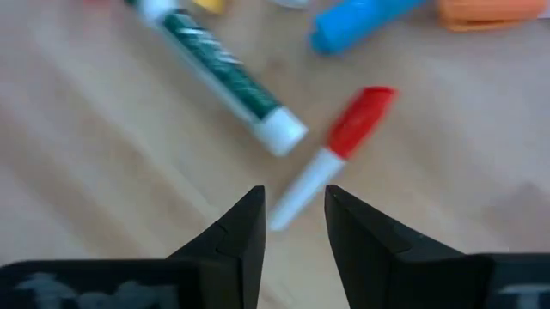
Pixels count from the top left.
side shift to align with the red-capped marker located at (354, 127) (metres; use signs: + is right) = +0.026
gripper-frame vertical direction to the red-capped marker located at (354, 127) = up
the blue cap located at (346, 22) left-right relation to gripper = right
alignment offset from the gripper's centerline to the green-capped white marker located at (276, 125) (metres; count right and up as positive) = -0.010, +0.024
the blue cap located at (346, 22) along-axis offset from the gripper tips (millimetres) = 28
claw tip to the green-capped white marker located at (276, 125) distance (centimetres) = 3.4
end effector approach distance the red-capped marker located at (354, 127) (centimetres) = 2.7
